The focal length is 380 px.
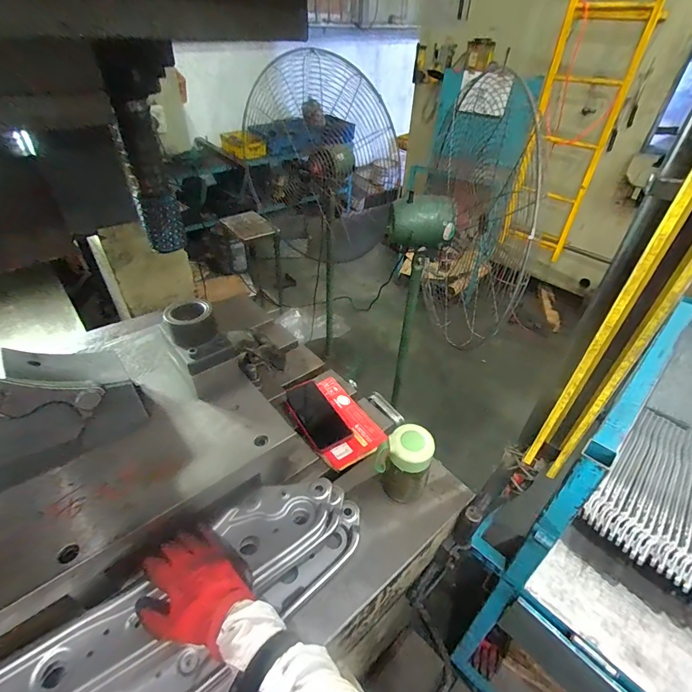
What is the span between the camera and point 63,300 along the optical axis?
43.21 inches

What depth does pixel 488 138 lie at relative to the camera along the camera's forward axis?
1.125 meters

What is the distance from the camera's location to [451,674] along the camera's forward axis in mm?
1137

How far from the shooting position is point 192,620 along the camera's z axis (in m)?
0.404

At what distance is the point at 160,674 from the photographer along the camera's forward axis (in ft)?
1.470

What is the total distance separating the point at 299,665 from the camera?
0.361m

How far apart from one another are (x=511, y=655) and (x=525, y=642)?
0.058m

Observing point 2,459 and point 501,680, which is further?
point 501,680

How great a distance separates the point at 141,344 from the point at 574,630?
97.7 cm

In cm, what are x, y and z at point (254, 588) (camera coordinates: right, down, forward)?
(-11.4, 30.3, 47.7)

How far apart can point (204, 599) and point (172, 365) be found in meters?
0.378

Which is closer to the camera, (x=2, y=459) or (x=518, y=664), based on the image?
(x=2, y=459)

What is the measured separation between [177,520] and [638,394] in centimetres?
73.7

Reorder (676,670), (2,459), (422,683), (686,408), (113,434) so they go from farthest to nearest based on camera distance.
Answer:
(422,683) → (686,408) → (676,670) → (113,434) → (2,459)

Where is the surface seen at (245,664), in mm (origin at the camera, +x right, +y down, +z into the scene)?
(-98, 310, 371)

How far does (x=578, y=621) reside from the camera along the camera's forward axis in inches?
28.93

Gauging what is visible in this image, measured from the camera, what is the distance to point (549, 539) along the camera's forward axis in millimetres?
653

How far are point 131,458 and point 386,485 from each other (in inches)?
15.44

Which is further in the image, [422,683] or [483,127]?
[422,683]

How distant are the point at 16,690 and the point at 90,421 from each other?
0.944ft

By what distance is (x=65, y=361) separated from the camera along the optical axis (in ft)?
1.816

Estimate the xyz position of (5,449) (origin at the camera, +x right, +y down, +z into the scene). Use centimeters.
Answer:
(-41.5, 12.7, 46.5)

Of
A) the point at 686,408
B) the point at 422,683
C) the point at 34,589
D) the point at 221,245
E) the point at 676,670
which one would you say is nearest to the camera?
the point at 34,589
